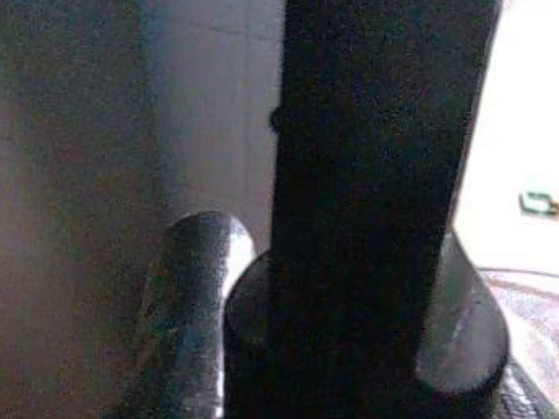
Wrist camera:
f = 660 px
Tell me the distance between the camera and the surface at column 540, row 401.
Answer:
The surface at column 540, row 401 sits about 2.8 in away.
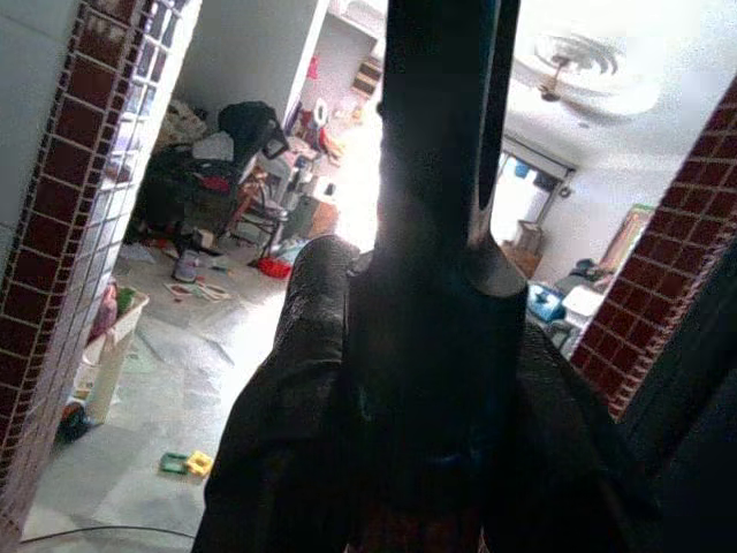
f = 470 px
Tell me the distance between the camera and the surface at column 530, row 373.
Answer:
The surface at column 530, row 373 sits about 2.5 in away.
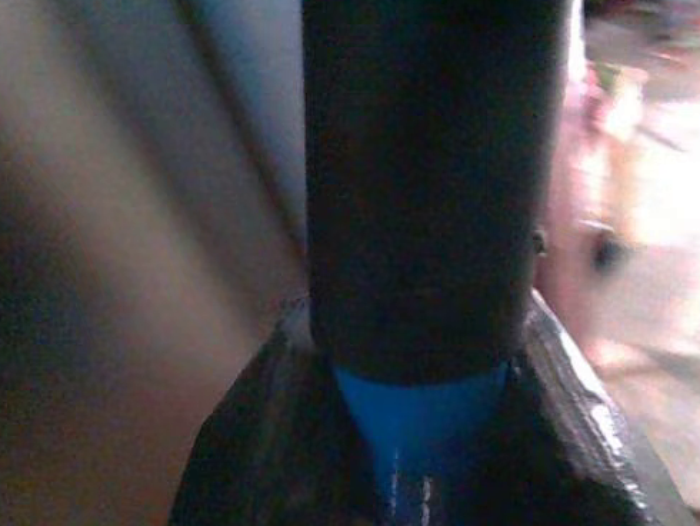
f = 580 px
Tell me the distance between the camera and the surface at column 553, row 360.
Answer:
The surface at column 553, row 360 sits about 2.6 in away.
